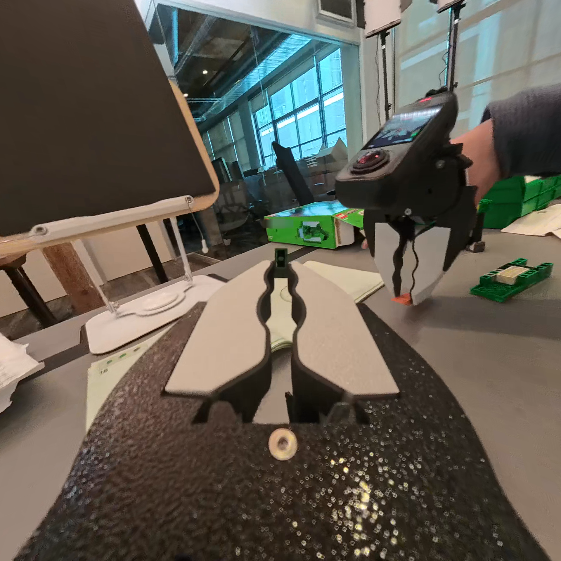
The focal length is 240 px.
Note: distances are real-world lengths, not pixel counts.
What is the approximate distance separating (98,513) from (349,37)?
15.784ft

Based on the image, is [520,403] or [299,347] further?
[520,403]

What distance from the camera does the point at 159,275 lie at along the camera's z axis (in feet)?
4.870

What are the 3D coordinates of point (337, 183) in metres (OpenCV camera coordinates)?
(0.039, -0.066, 0.159)

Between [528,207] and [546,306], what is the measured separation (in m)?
0.306

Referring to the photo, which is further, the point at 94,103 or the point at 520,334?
the point at 94,103

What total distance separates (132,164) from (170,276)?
9.132 ft

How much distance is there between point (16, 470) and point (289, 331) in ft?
0.835

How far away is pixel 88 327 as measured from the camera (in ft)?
1.287

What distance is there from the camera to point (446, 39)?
3030 mm

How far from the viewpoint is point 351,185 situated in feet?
0.499

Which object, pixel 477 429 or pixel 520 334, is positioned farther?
pixel 520 334

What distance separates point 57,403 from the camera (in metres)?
0.245

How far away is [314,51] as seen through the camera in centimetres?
389.3

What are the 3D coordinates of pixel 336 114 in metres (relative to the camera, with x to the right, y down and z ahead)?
(1.055, -3.116, 4.415)

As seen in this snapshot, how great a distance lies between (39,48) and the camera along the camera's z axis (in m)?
0.313

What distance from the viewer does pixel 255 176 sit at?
3.815 meters

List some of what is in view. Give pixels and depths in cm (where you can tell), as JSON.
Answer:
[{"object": "green lego box", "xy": [309, 226], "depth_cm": 56.1}, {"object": "green lego build", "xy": [511, 280], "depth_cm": 27.1}, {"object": "orange separator", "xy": [401, 299], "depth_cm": 26.1}, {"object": "instruction booklet", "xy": [343, 282]}, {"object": "white stand", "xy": [126, 214], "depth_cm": 34.0}]
